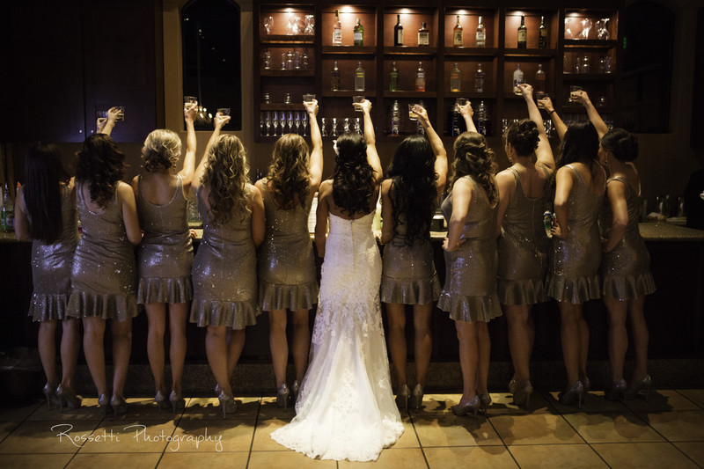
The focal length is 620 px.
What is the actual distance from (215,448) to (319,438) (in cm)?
55

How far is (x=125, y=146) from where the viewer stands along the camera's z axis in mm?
5449

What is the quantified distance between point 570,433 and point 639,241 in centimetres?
126

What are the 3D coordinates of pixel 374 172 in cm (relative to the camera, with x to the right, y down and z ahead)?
(13, -35, 346)

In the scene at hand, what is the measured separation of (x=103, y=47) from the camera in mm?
4902

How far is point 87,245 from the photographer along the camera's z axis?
354 cm

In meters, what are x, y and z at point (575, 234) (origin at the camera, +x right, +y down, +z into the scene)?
(1.33, 0.00, 3.69)

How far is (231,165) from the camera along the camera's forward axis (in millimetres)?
3361

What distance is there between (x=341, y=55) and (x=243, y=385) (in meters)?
2.77

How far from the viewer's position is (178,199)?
11.5 ft

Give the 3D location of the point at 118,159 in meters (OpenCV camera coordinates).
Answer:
(-1.31, -0.42, 3.47)

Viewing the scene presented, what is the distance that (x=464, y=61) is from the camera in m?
5.27

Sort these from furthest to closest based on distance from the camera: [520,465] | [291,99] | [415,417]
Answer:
[291,99] > [415,417] > [520,465]

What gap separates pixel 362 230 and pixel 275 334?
2.71 ft

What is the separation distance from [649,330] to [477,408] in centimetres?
148

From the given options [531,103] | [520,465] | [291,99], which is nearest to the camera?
[520,465]

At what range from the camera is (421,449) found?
3227 millimetres

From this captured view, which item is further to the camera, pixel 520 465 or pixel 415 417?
pixel 415 417

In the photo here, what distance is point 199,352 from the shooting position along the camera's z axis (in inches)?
159

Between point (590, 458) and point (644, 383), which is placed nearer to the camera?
point (590, 458)

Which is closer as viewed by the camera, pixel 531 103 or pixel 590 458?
pixel 590 458

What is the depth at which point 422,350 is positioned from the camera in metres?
3.65

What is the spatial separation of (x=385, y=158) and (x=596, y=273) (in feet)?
7.69
